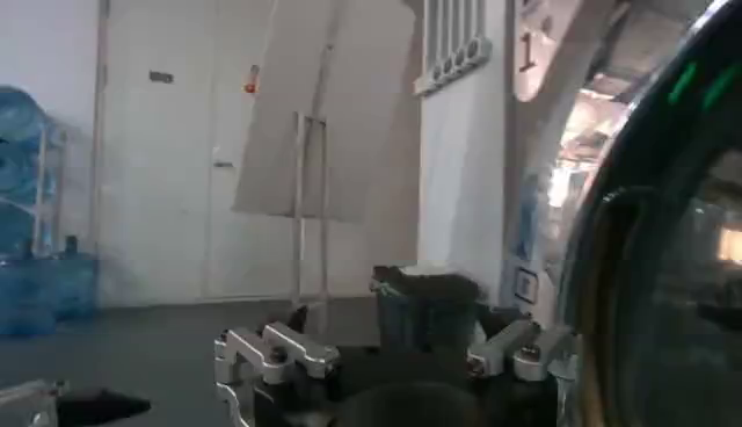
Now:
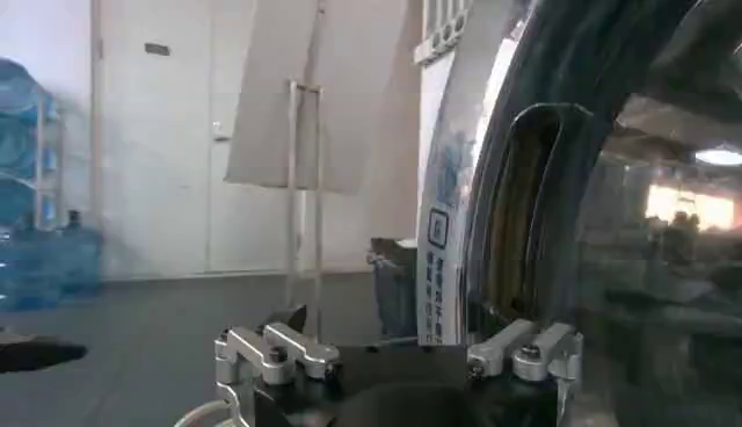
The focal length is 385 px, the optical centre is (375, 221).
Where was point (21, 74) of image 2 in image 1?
[25, 101]
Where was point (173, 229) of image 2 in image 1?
[171, 254]
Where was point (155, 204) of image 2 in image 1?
[154, 229]
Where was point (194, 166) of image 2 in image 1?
[193, 191]
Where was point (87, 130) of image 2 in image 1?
[88, 156]
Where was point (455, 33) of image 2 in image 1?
[455, 66]
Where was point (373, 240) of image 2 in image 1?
[377, 268]
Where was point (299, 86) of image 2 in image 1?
[307, 118]
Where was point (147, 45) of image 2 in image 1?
[152, 73]
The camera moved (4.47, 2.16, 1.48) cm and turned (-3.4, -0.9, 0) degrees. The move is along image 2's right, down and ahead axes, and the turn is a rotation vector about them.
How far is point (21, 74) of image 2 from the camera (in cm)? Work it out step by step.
Same point in image 1: (25, 101)
Lens distortion: small
With the camera's turn undone = (25, 101) rotated by (3.4, 0.9, 0) degrees = (29, 77)
Parallax in x = 29 − 21 = 8 px, too small to triangulate
Depth ≈ 248.2 cm
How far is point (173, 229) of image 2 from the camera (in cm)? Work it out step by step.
Same point in image 1: (171, 254)
Lens distortion: small
With the camera's turn undone = (171, 254) rotated by (3.4, 0.9, 0) degrees = (179, 231)
Parallax in x = 179 − 173 = 6 px, too small to triangulate
Depth ≈ 336.6 cm
